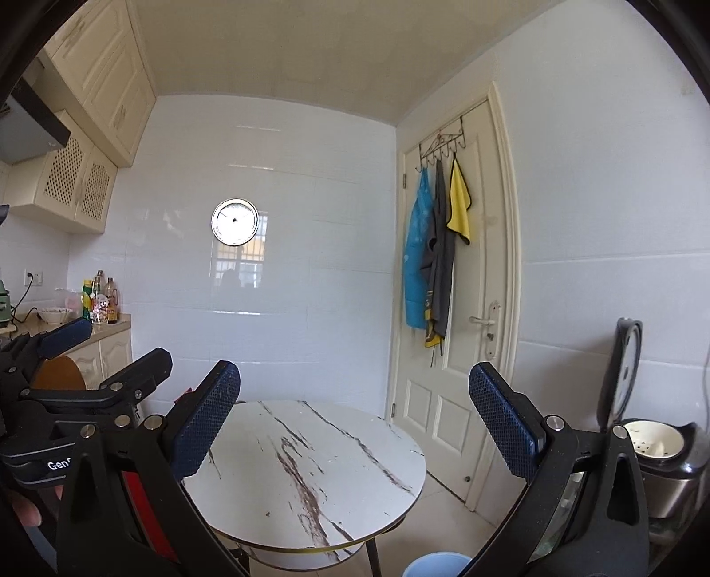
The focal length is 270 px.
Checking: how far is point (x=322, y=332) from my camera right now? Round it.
roughly 6 ft
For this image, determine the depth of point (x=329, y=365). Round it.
roughly 6 ft
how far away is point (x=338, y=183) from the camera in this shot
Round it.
roughly 6 ft
